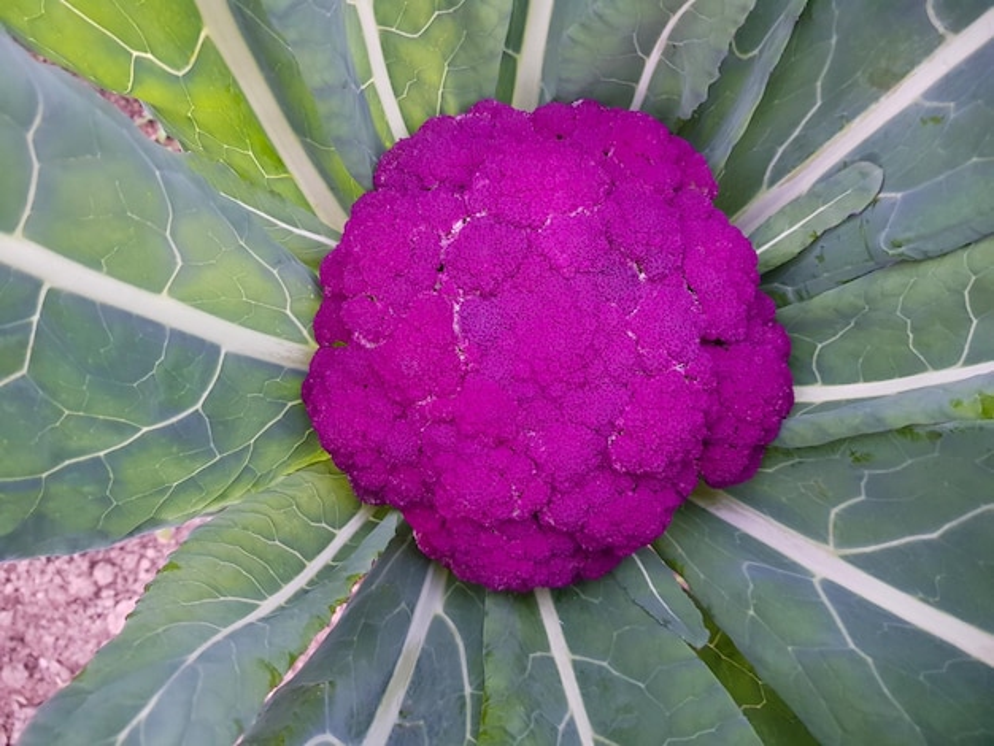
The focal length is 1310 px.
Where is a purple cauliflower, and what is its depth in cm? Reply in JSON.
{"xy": [542, 340], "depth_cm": 45.6}
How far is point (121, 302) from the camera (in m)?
0.408
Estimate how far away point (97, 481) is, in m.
0.421
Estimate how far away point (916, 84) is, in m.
0.488
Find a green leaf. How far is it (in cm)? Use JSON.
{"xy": [594, 675], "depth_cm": 47.8}
